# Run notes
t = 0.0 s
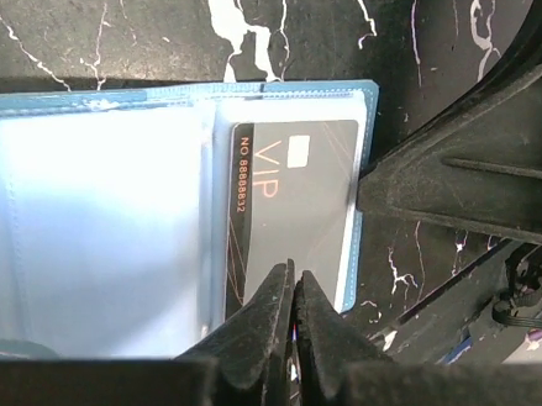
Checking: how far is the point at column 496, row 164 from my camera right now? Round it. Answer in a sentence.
Looking through the camera, the point at column 496, row 164 is about 17 cm away.
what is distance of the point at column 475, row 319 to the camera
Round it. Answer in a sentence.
From where the picture was taken, the point at column 475, row 319 is about 33 cm away.
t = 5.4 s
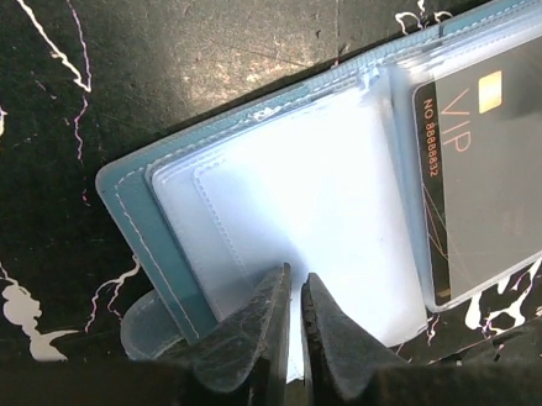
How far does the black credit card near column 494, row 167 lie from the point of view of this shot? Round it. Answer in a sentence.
The depth of the black credit card near column 494, row 167 is 16 cm.
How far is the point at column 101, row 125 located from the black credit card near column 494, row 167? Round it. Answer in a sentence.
The distance separating the point at column 101, row 125 and the black credit card near column 494, row 167 is roughly 12 cm.
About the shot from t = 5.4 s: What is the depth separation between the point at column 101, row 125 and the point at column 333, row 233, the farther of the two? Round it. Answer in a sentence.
The depth gap between the point at column 101, row 125 and the farther point at column 333, row 233 is 3 cm.
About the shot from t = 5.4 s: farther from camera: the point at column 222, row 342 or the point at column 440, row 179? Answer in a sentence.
When the point at column 222, row 342 and the point at column 440, row 179 are compared by camera distance, the farther is the point at column 440, row 179.
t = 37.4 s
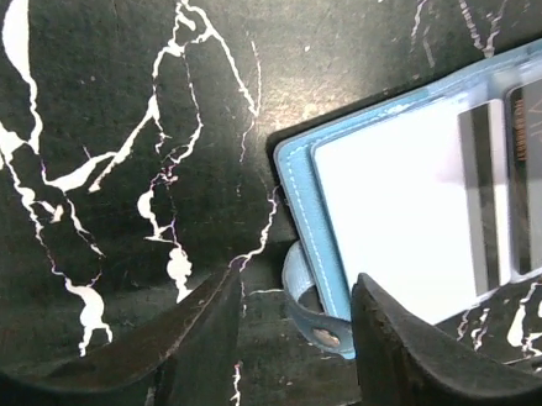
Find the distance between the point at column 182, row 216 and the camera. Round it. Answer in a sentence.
In camera coordinates, the point at column 182, row 216 has a depth of 17 cm.
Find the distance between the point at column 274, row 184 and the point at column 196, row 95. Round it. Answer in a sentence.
Measured in 3D, the distance from the point at column 274, row 184 to the point at column 196, row 95 is 4 cm.
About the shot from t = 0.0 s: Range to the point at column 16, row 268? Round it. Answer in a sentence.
The distance from the camera to the point at column 16, row 268 comes out to 13 cm.
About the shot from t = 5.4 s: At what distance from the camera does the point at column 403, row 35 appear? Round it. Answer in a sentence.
The distance from the camera to the point at column 403, row 35 is 13 cm.
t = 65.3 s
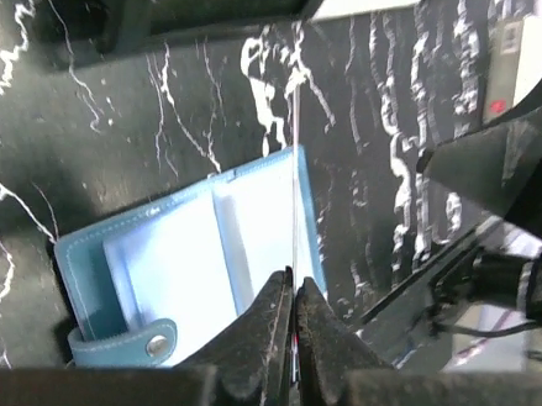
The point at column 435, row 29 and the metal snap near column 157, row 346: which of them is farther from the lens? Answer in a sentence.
Between the point at column 435, row 29 and the metal snap near column 157, row 346, the one lying at greater depth is the point at column 435, row 29.
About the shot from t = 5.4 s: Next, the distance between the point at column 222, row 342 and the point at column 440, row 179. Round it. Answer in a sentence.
The point at column 440, row 179 lies at a distance from the point at column 222, row 342 of about 9 cm.
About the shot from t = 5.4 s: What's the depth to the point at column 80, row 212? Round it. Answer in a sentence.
From the lens, the point at column 80, row 212 is about 12 cm away.
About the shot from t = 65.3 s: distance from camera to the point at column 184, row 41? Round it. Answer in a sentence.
The point at column 184, row 41 lies at roughly 24 cm from the camera.
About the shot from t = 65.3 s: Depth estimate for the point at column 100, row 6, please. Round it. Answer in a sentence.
The camera is separated from the point at column 100, row 6 by 21 cm.
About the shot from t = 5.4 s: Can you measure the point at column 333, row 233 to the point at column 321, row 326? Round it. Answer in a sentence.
Taking depth into account, the point at column 333, row 233 and the point at column 321, row 326 are 6 cm apart.
